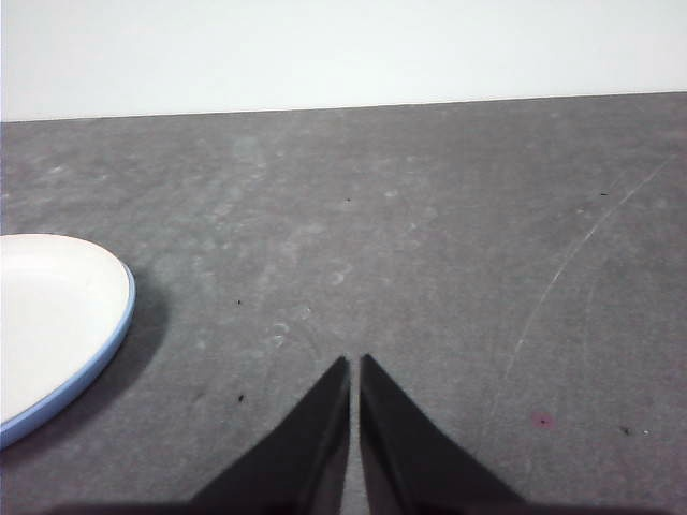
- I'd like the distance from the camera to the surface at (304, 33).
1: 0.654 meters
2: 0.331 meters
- 1: 0.654 meters
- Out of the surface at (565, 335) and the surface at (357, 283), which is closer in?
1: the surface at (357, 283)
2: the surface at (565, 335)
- 2: the surface at (565, 335)
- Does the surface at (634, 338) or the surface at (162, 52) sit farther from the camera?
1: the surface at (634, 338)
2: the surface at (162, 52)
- 2: the surface at (162, 52)
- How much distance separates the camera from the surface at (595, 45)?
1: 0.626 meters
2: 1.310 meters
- 1: 0.626 meters
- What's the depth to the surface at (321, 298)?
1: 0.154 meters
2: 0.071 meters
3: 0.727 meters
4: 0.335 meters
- 4: 0.335 meters
